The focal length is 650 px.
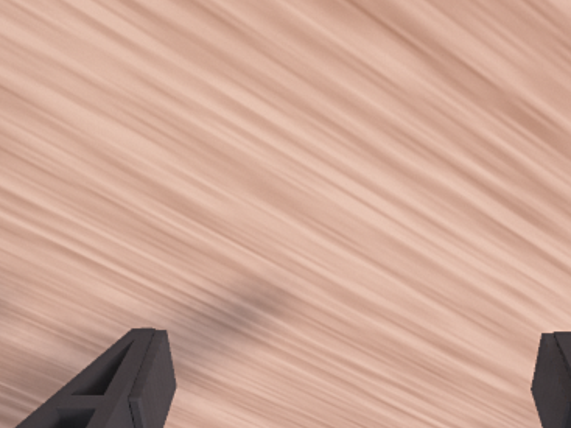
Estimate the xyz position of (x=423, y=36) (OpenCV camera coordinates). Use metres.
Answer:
(0.033, -0.042, 0.151)

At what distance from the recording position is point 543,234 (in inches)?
7.08

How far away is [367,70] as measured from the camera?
0.157 m

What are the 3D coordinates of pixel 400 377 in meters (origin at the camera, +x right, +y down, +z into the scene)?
(0.039, 0.056, 0.220)

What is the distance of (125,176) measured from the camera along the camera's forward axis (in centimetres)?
18.2

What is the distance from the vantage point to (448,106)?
0.160 m

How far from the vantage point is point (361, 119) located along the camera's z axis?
0.541ft

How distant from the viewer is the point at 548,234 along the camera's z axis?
0.180m

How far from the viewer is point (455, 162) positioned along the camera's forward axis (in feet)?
0.556

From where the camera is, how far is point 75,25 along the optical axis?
159mm

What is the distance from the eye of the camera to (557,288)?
7.52 inches

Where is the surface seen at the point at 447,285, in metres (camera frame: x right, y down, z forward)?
(0.049, 0.022, 0.194)
